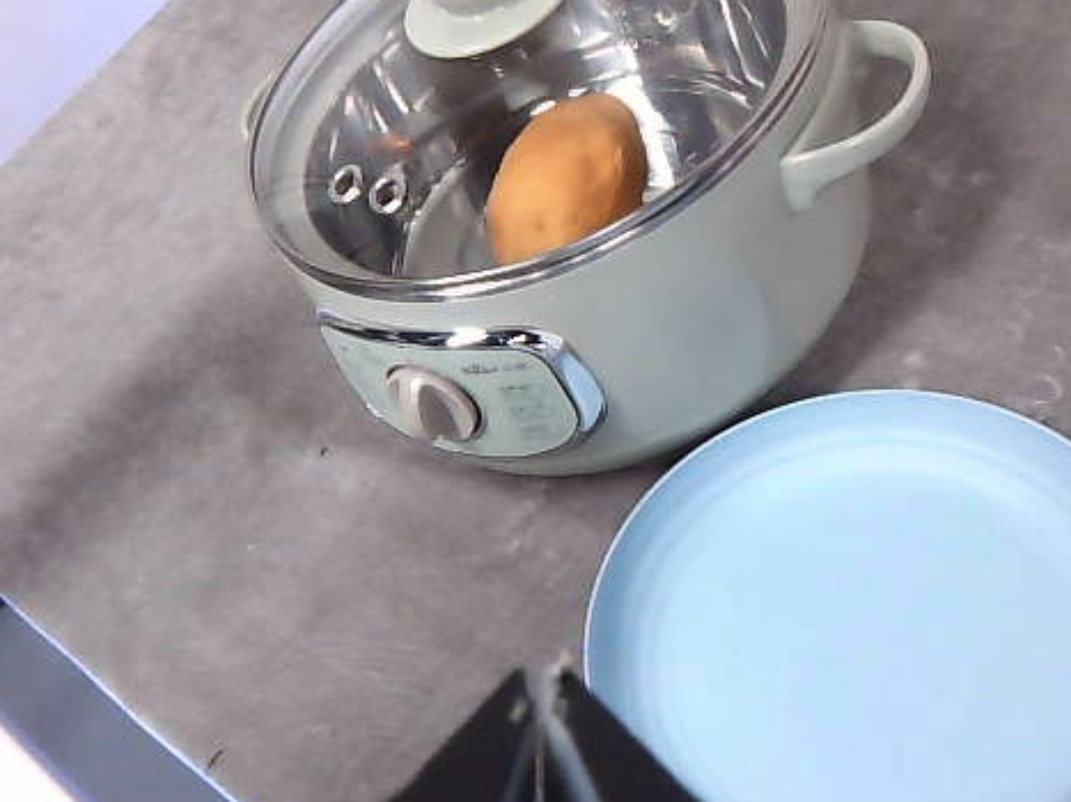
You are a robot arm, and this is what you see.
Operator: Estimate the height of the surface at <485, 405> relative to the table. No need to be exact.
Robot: Approx. 0.09 meters
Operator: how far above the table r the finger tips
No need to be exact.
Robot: Approx. 0.25 meters
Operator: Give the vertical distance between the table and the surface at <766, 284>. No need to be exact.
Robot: Approx. 0.08 meters
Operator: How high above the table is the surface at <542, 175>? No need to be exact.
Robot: Approx. 0.10 meters
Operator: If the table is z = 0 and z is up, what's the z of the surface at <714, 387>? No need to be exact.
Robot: Approx. 0.05 meters
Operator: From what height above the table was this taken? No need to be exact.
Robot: Approx. 0.37 meters
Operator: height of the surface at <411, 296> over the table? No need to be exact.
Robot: Approx. 0.13 meters
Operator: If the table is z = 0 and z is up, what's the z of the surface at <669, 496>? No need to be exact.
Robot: Approx. 0.02 meters
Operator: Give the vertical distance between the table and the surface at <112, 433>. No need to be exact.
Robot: Approx. 0.00 meters
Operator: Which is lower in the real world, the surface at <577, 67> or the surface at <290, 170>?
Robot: The surface at <577, 67>
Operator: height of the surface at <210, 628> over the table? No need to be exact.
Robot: Approx. 0.00 meters
